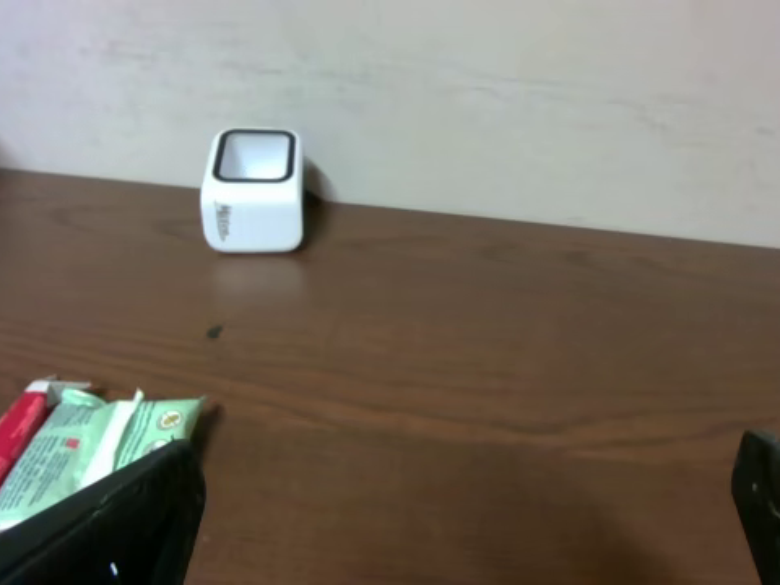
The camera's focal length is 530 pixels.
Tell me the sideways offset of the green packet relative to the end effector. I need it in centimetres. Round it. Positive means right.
-19

